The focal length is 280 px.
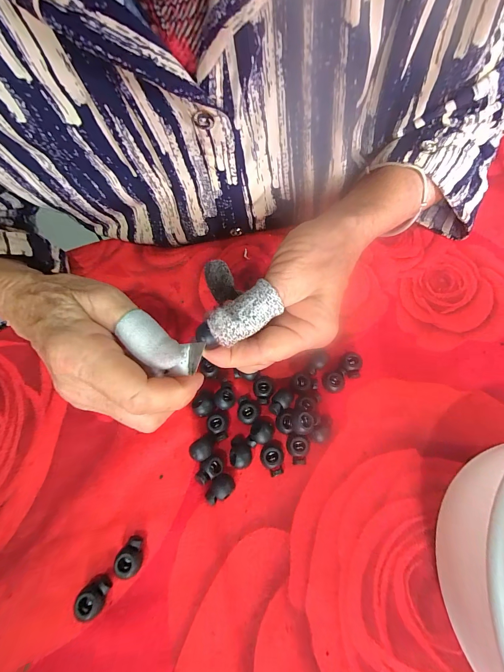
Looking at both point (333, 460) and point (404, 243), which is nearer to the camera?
point (333, 460)

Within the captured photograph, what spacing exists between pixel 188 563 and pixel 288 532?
6.2cm

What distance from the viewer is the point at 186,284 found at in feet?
0.797

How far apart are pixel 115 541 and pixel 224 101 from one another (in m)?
0.272

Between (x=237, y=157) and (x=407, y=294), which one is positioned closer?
(x=237, y=157)

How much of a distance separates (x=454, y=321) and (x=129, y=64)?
0.266 meters

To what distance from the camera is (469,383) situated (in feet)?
0.669

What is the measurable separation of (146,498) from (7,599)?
0.292 feet

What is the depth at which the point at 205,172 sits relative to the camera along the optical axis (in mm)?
208

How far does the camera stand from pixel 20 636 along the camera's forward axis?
157mm

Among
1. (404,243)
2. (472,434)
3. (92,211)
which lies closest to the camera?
(472,434)

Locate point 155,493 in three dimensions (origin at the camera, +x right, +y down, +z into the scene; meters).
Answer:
(-0.063, 0.102, 0.183)

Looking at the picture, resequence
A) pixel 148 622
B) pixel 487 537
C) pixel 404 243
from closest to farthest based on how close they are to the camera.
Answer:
pixel 487 537
pixel 148 622
pixel 404 243

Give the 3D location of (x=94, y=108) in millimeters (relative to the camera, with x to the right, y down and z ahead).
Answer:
(-91, -132, 163)

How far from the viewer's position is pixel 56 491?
18.6 cm

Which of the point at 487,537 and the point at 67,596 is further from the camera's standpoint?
the point at 67,596

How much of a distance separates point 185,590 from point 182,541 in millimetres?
24

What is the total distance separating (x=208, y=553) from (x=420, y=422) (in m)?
0.162

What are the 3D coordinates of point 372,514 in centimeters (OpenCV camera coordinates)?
(7.5, 11.1, 17.5)

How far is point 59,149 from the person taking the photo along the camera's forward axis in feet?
0.587

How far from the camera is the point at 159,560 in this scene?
0.169 metres

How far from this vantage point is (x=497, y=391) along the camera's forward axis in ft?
0.656

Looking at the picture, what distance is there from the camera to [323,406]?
20.6 centimetres
